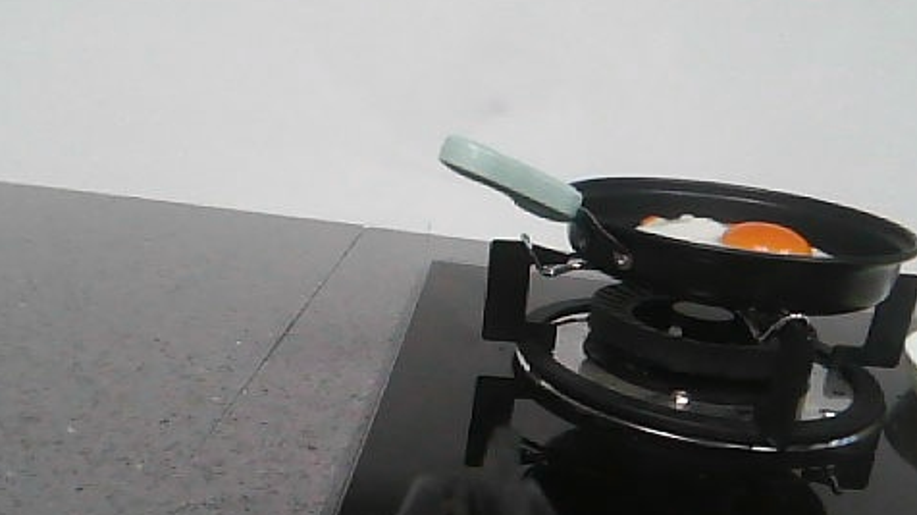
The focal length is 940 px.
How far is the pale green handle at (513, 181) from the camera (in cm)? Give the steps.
Real size ≈ 6.1 cm
Endpoints: (441, 148), (576, 210)
Size in the image = √((576 − 441)² + (210 − 148)²) = 149 px
Distance from the camera = focal length × real size ÷ size in the image = 940 × 6.1 ÷ 149 = 38.5 cm
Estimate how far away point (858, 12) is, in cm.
67.2
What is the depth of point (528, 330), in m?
0.459
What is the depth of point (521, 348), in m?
0.456
